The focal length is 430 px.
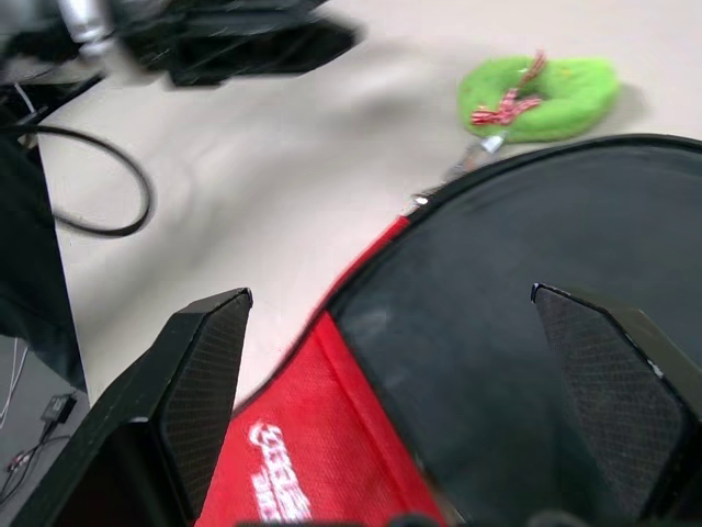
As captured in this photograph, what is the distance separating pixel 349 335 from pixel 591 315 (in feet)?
0.38

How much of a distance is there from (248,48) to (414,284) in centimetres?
12.9

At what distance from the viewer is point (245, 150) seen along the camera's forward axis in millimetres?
313

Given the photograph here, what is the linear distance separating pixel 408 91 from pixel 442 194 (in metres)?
0.11

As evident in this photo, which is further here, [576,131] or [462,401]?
[576,131]

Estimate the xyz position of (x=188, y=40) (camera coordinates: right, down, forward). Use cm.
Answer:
(-7.0, -9.9, 19.1)

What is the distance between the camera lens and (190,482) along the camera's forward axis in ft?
0.22

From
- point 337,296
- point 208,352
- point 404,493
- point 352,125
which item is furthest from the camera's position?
point 352,125

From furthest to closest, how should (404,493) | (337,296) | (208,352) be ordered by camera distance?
1. (337,296)
2. (404,493)
3. (208,352)

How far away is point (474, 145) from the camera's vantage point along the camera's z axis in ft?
0.77

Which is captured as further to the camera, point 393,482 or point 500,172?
point 500,172

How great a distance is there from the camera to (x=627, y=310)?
0.08 m

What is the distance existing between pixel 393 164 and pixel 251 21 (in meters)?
0.10

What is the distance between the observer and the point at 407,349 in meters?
0.17

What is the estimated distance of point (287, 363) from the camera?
185 mm

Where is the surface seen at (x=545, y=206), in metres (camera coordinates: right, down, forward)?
(0.085, -0.024, 0.183)

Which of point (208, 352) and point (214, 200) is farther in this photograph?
point (214, 200)

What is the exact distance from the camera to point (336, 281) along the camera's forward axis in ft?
0.69

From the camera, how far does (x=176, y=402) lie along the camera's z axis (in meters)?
0.06

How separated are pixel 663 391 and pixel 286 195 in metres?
0.23

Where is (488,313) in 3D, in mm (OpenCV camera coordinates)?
(56, 19, 168)

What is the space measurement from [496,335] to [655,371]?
3.85 inches

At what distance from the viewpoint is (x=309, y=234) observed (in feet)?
0.79
